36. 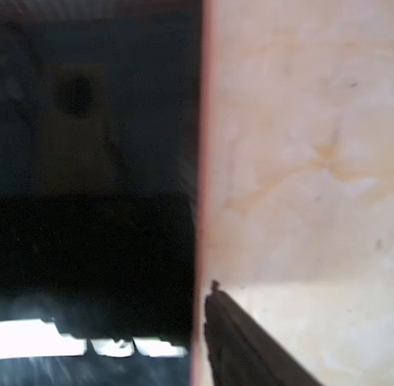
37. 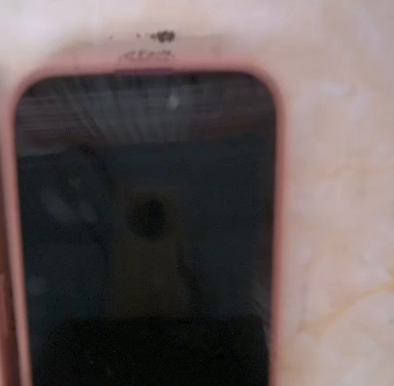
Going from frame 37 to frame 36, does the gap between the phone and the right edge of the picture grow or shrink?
grow
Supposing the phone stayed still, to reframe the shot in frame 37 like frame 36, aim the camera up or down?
down
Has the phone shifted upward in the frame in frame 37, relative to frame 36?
no
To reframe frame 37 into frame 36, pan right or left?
right
